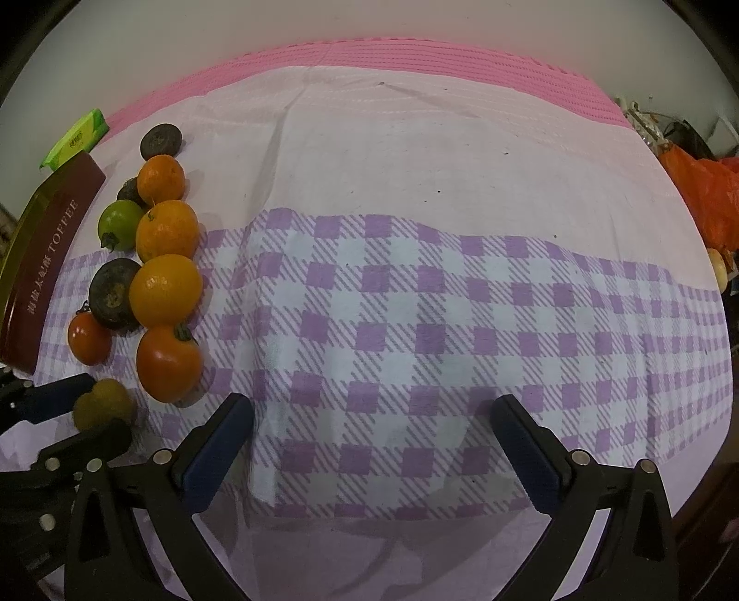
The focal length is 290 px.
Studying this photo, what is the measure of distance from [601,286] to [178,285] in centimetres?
22.5

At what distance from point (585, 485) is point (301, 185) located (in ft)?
0.571

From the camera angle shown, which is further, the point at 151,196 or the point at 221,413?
the point at 151,196

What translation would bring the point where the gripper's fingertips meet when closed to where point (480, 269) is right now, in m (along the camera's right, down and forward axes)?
(0.052, -0.058, 0.002)

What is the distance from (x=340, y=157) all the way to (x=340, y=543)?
0.201 m

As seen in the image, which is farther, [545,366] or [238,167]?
[238,167]

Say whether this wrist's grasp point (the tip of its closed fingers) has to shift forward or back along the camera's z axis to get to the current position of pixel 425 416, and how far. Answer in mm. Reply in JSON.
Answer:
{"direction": "back", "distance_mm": 21}

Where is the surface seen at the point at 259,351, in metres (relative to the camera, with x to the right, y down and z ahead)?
(-0.045, 0.016, 0.109)

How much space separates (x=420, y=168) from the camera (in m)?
0.155

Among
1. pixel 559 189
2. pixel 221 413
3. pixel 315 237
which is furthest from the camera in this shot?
pixel 559 189

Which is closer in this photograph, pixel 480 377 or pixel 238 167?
pixel 480 377

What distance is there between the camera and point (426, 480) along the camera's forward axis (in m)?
0.099

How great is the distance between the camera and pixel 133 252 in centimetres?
13.9

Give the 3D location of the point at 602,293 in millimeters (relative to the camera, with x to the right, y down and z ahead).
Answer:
(137, -12, 128)

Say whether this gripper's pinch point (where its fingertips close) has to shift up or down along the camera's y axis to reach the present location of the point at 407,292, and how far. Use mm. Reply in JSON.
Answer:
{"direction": "up", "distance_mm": 46}

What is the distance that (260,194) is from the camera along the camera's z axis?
5.62 inches

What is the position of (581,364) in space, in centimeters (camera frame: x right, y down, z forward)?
(10.7, 2.6, 11.4)

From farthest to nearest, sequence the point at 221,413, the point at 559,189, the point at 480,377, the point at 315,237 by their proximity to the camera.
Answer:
the point at 559,189 > the point at 315,237 > the point at 480,377 > the point at 221,413

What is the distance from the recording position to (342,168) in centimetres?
15.2

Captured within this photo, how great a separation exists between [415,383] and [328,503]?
0.062 metres

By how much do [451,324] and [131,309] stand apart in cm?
15.1

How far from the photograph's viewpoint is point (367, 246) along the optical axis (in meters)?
0.132

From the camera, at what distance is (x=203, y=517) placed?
0.291 ft

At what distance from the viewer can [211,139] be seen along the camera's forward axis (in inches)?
7.09

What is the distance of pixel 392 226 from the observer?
133 millimetres

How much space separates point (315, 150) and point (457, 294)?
12.2 centimetres

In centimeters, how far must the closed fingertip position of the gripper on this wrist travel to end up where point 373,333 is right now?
3.0
